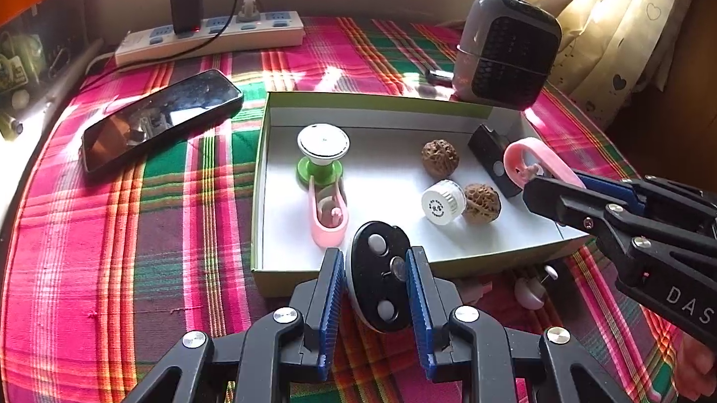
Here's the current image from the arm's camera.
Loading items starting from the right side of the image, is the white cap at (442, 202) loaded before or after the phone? Before.
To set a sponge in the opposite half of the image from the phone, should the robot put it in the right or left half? Right.
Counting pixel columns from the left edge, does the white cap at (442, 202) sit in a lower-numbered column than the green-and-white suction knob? No.
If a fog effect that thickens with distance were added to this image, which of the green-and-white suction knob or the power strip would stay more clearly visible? The green-and-white suction knob.
